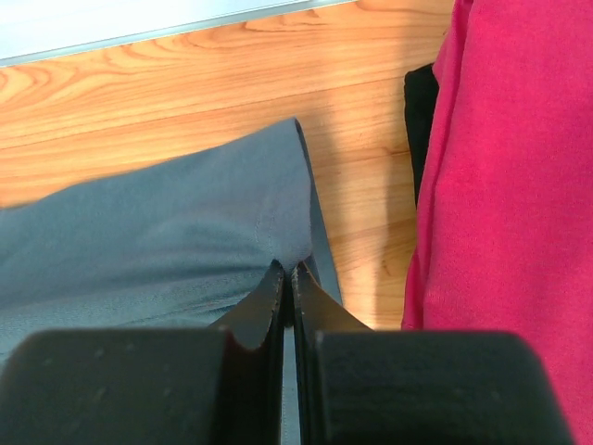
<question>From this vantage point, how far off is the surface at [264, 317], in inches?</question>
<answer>3.4</answer>
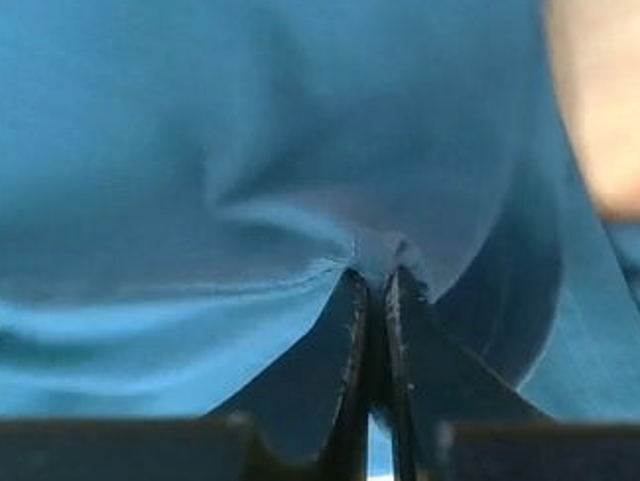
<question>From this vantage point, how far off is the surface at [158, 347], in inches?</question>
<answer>9.6</answer>
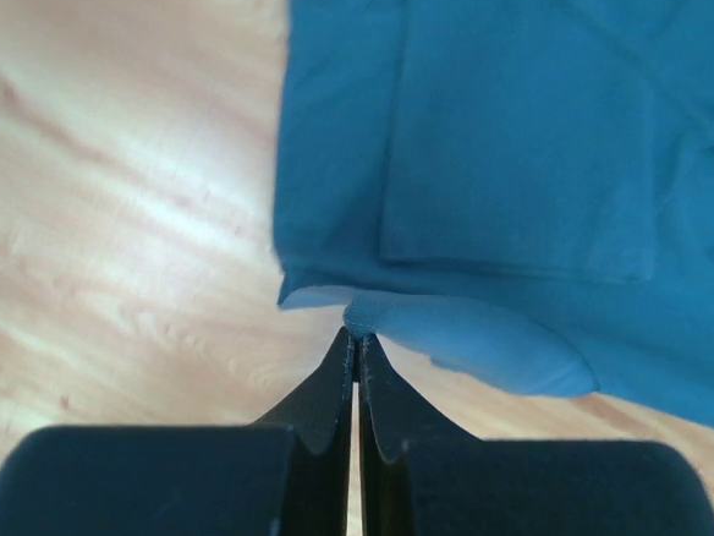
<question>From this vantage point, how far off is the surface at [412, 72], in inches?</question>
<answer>11.4</answer>
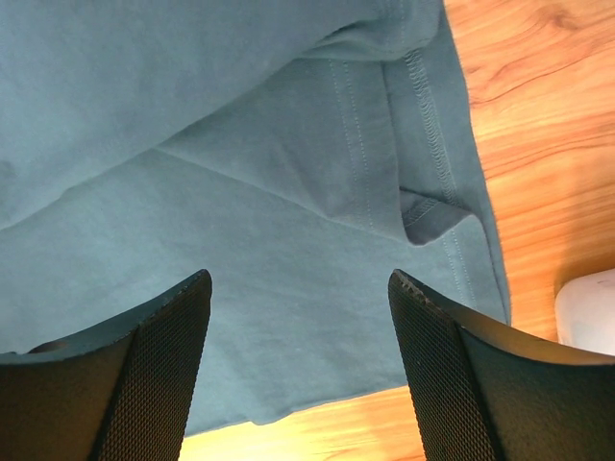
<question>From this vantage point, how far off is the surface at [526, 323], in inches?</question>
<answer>8.9</answer>
